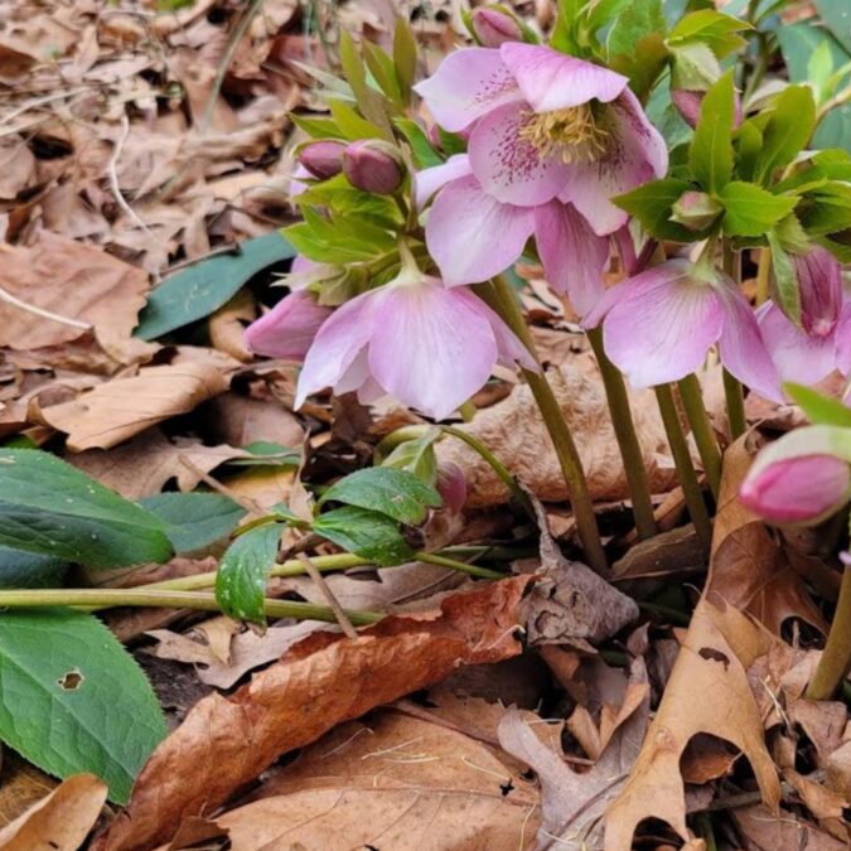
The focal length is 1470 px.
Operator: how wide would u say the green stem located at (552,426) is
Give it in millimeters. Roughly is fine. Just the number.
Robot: 5
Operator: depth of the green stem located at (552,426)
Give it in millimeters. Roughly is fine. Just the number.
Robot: 389
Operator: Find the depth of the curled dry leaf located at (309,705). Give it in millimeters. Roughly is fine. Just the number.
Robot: 370
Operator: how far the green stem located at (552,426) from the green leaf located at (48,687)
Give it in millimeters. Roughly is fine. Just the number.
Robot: 143
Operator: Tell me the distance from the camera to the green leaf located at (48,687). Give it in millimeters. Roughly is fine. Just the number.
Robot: 367
